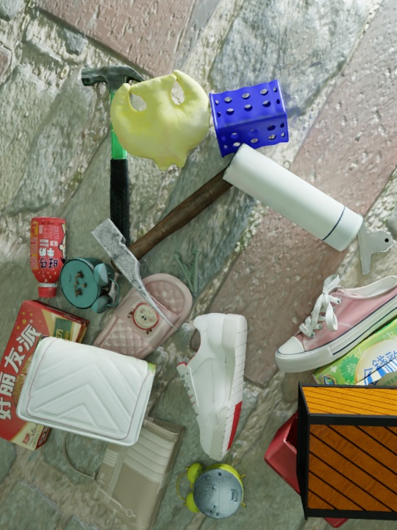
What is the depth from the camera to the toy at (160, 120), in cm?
110.6
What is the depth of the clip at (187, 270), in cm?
114.7
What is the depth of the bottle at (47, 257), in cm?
116.8
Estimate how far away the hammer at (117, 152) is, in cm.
116.7
